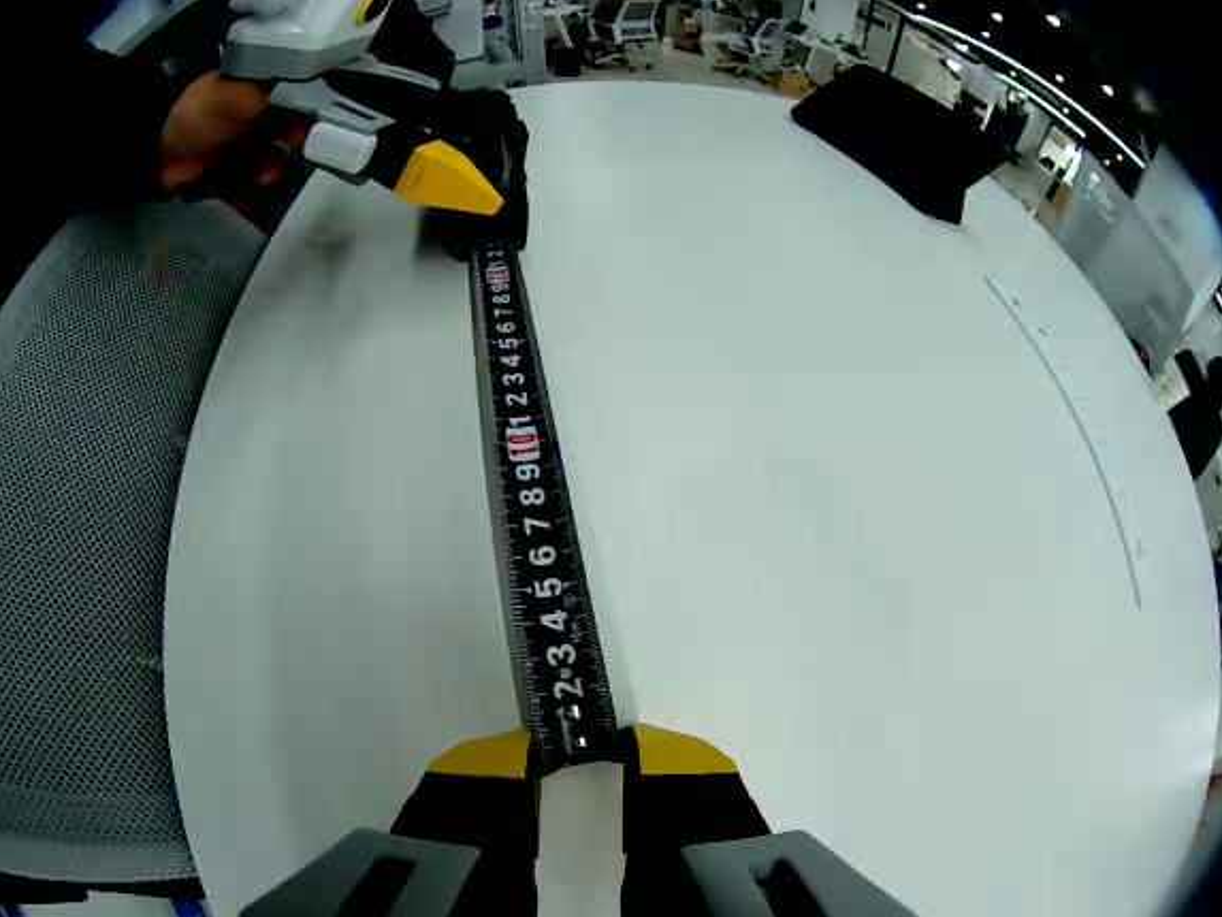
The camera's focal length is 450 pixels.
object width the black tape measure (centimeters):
2.3
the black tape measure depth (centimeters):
11.9
